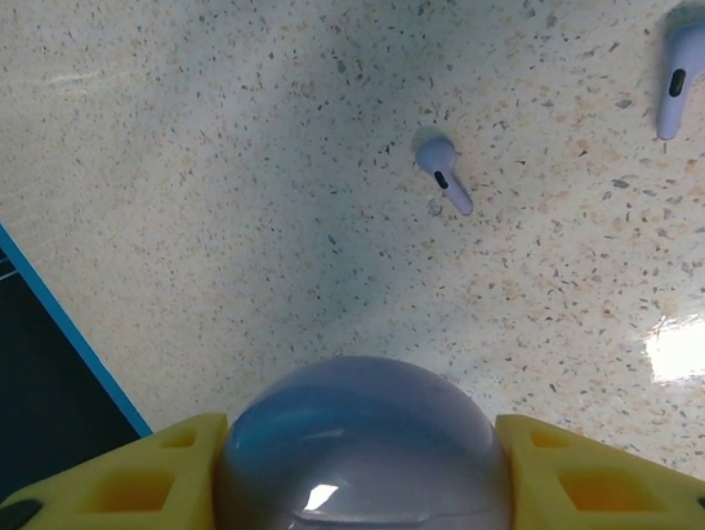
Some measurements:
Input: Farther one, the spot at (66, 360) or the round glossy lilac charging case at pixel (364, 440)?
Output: spot at (66, 360)
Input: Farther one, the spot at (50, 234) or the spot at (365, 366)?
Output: spot at (50, 234)
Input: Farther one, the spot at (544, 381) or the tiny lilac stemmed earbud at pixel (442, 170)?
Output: spot at (544, 381)
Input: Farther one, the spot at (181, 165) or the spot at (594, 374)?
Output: spot at (181, 165)
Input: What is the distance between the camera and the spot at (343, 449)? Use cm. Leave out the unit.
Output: 7.0
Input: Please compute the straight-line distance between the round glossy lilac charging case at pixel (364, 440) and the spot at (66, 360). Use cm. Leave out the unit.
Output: 62.5
